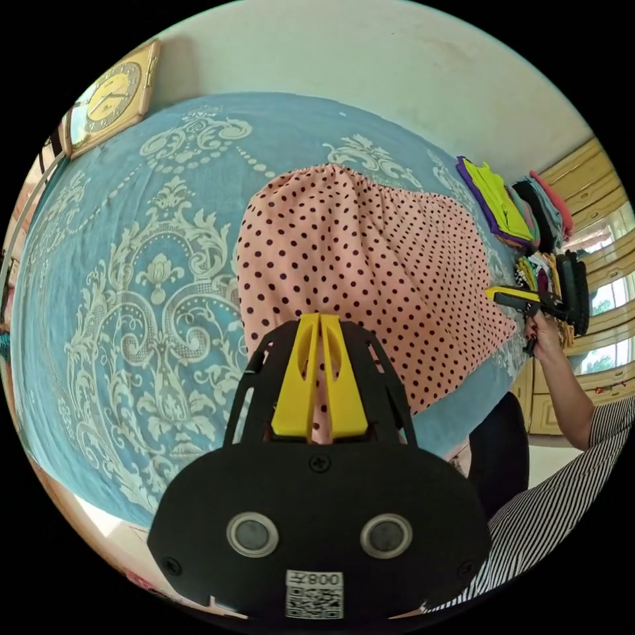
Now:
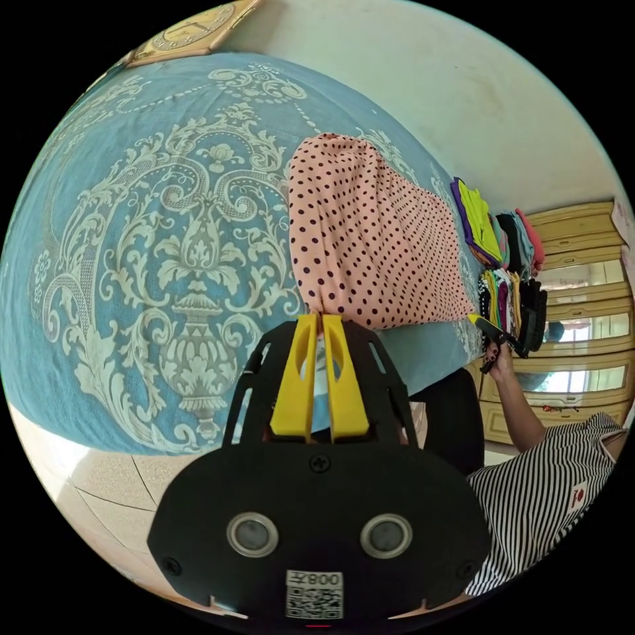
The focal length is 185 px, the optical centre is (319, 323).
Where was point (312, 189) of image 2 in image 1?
[263, 291]
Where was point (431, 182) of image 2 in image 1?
[435, 175]
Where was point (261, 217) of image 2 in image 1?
[217, 348]
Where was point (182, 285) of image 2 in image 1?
[170, 438]
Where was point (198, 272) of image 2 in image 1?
[178, 426]
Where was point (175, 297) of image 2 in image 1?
[169, 448]
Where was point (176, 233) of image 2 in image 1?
[147, 390]
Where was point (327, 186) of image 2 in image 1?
[283, 276]
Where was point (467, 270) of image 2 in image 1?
[500, 270]
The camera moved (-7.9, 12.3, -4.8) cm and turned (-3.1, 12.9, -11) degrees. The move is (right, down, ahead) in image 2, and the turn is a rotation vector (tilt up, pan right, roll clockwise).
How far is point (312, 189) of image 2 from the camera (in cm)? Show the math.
Match in image 1: (263, 291)
Lens distortion: too large to triangulate
Depth by eye ≈ 21.2 cm
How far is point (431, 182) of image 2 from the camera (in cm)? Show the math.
Match in image 1: (435, 175)
Lens distortion: too large to triangulate
Depth by eye ≈ 54.0 cm
